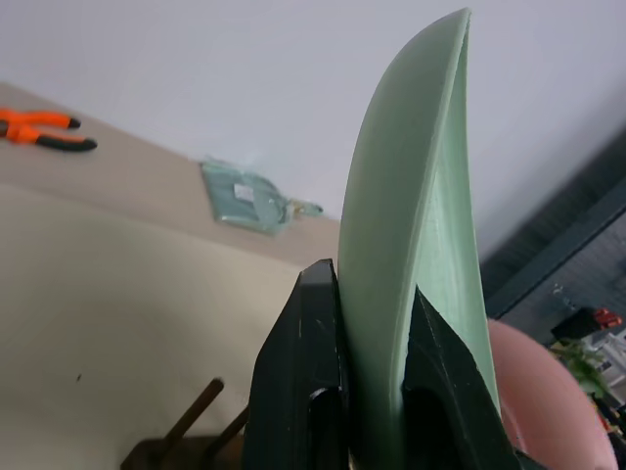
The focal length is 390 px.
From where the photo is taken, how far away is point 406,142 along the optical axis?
0.219 feet

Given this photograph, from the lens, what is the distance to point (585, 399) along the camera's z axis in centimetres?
23.5

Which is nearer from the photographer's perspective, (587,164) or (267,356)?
(267,356)

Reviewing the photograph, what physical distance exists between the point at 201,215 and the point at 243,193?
0.329ft

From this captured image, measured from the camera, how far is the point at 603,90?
827mm

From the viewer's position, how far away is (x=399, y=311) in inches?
2.38

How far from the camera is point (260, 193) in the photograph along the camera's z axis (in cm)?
61.0

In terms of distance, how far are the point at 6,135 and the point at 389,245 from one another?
0.462 meters

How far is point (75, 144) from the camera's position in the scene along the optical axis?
429 millimetres

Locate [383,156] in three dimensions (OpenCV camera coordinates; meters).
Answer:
(0.013, -0.015, 0.070)

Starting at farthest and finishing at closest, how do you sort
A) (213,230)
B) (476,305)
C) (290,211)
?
(290,211) → (213,230) → (476,305)

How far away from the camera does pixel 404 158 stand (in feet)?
0.215

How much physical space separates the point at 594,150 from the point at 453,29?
108.9 centimetres

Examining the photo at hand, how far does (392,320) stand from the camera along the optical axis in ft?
0.200

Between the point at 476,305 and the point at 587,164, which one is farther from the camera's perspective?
the point at 587,164

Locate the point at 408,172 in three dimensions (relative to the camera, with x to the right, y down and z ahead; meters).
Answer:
(0.016, -0.011, 0.064)

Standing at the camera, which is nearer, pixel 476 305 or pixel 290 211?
pixel 476 305

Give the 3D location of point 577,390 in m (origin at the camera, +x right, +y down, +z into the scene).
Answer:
(0.164, 0.096, 0.237)

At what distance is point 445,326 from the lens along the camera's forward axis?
0.215 feet

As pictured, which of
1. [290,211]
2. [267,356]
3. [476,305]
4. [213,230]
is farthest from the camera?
[290,211]

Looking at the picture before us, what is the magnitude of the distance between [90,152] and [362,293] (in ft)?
1.590
